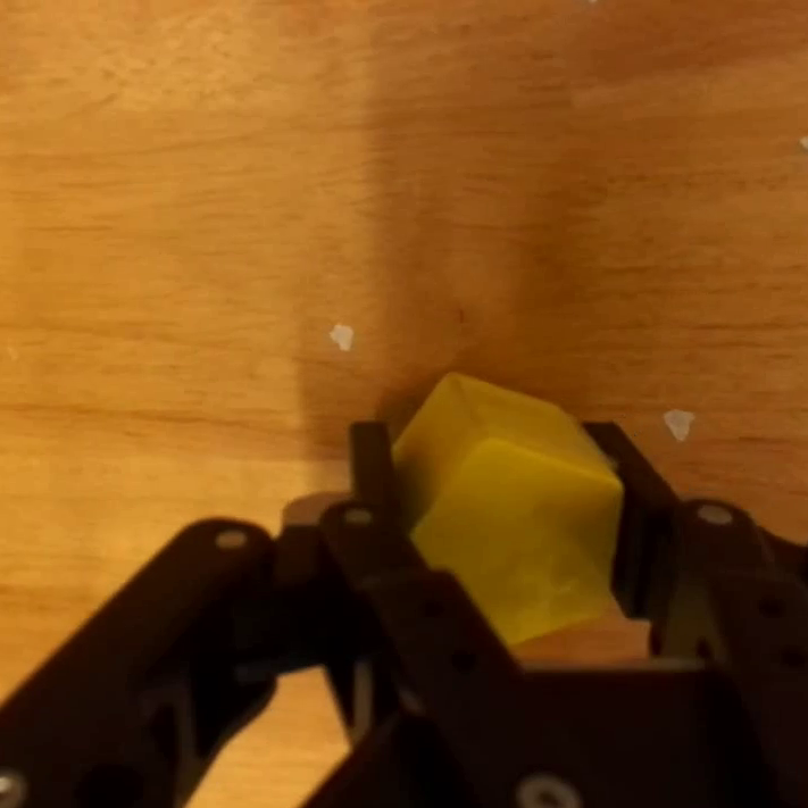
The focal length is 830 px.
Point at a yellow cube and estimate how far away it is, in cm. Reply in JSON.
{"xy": [507, 479], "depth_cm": 13.9}
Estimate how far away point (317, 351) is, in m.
0.18
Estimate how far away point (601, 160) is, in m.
0.16
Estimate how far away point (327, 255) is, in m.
0.18
